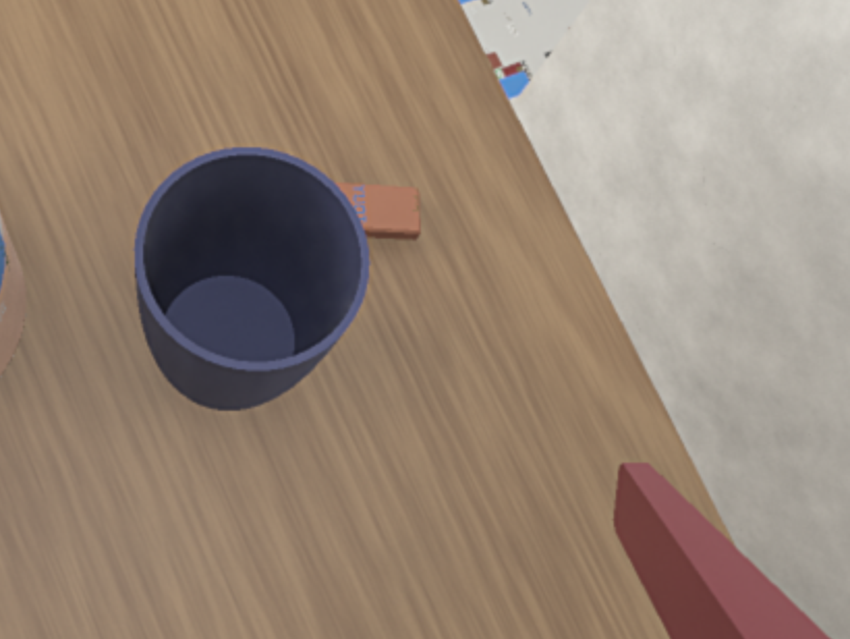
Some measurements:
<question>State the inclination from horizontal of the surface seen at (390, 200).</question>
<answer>approximately 0°</answer>
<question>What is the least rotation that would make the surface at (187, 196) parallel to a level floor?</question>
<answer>approximately 89°</answer>
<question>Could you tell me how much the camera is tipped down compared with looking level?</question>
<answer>approximately 67°</answer>
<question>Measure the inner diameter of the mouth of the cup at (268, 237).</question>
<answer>approximately 4.8 cm</answer>
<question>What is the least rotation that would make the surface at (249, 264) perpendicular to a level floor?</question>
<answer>approximately 8°</answer>
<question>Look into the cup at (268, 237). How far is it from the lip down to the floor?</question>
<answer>approximately 7.1 cm</answer>
